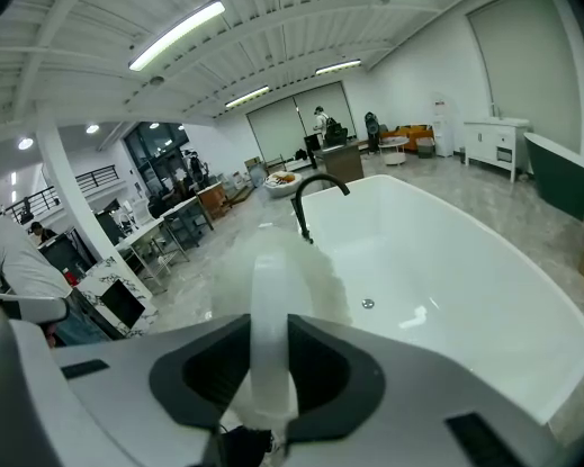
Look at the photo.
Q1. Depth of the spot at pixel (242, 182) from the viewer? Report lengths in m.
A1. 5.692

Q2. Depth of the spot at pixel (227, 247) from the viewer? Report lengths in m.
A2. 2.280

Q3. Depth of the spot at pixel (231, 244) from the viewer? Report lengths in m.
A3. 2.325

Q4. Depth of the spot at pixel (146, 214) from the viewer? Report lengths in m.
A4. 2.206

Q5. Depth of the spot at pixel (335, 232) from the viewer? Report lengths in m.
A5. 1.321

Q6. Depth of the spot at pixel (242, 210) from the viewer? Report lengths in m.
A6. 3.644

